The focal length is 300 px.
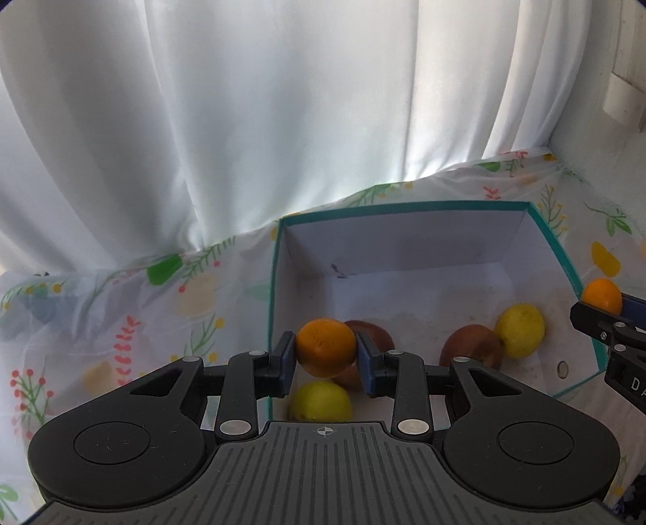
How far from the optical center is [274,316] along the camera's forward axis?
238 mm

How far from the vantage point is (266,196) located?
1.326 feet

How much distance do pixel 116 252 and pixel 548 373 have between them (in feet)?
1.86

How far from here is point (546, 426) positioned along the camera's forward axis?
0.05m

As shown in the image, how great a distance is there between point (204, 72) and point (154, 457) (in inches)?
12.16

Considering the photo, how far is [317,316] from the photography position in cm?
34.5

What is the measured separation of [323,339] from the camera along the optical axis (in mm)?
130

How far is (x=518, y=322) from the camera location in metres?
0.25

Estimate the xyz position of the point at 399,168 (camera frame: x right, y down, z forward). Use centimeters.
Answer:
(12.1, -15.7, 45.2)

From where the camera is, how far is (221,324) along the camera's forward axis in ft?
1.13

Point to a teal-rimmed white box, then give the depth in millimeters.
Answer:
(404, 208), 294 millimeters

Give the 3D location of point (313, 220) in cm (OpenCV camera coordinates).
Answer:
(-0.9, -4.6, 30.1)

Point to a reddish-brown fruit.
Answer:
(378, 333)

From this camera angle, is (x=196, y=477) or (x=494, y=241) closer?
(x=196, y=477)

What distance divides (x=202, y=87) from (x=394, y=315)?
1.058 ft

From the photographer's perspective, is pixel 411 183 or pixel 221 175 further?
pixel 411 183

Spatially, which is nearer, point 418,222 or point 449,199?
point 418,222

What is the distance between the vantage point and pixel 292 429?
61 millimetres

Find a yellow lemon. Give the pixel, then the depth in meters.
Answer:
(321, 402), 0.227 meters

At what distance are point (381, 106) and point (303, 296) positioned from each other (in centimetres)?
26.6
